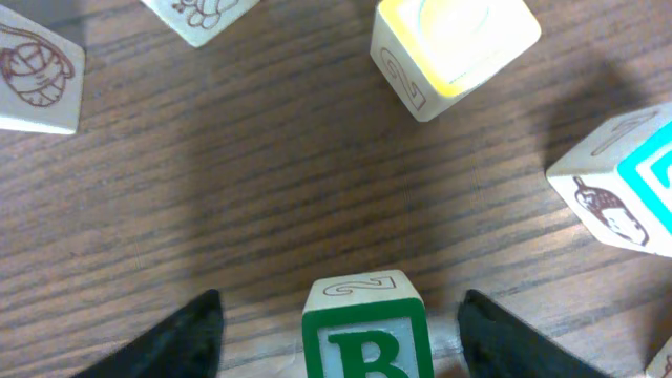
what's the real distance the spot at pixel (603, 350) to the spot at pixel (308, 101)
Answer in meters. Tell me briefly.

It's about 0.126 metres.

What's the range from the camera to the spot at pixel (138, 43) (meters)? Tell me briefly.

Its depth is about 0.115 metres.

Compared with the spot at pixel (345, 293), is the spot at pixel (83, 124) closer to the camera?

nope

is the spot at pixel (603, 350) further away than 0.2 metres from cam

nope

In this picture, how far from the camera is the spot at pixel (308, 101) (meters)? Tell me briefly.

0.113 metres from the camera.

